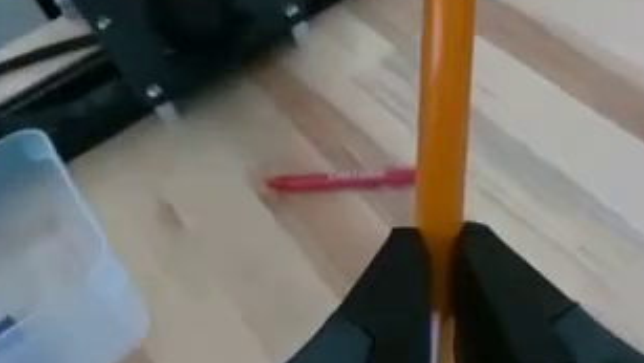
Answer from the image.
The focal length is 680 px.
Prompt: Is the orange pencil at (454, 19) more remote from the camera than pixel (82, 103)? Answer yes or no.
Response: No.

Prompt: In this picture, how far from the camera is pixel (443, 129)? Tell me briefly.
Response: Estimated at 94 millimetres.

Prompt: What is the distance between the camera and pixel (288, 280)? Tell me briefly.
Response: 350 millimetres or so.

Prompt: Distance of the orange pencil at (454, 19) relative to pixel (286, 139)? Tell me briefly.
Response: Somewhere around 326 millimetres.

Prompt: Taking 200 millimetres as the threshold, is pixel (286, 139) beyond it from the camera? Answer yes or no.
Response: Yes.

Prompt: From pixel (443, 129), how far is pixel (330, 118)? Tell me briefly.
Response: They're about 325 millimetres apart.

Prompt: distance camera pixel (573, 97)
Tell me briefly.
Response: Depth: 379 millimetres.

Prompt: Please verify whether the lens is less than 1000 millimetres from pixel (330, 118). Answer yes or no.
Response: Yes.

